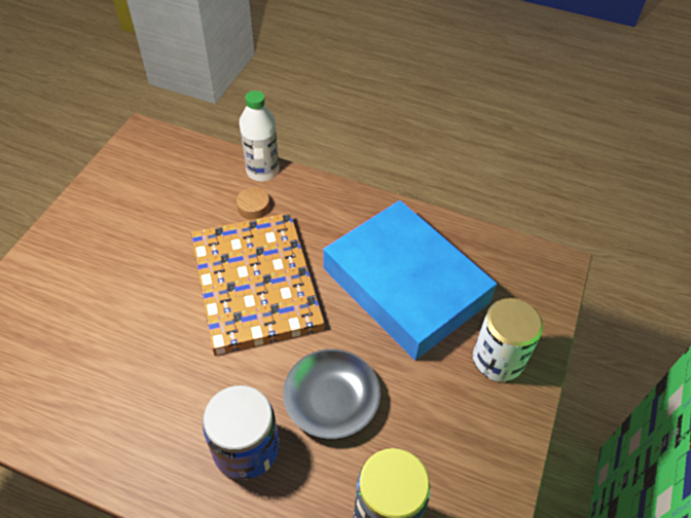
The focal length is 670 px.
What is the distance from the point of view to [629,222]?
198.7 cm

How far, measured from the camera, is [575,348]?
1.723 meters

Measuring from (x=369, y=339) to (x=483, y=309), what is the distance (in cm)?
18.3

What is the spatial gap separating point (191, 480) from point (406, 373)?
32.2 cm

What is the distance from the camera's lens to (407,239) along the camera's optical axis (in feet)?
3.359

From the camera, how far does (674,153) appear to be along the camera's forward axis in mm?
2169

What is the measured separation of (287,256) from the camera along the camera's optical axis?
1038 mm

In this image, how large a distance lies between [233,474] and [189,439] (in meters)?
0.088

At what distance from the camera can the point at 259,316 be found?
97.1cm

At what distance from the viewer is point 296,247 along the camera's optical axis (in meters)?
1.049

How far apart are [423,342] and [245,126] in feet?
1.480

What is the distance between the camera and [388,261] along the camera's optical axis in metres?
0.998

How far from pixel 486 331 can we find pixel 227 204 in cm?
49.8

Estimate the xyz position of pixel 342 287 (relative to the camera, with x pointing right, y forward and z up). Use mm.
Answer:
(-4, 1028, -44)

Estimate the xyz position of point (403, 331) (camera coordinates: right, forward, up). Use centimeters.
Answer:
(8.2, 93.6, -10.2)

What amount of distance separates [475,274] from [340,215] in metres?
0.260

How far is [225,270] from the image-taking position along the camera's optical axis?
1018 mm

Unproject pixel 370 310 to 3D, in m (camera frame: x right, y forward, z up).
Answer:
(0.037, 0.990, -0.077)
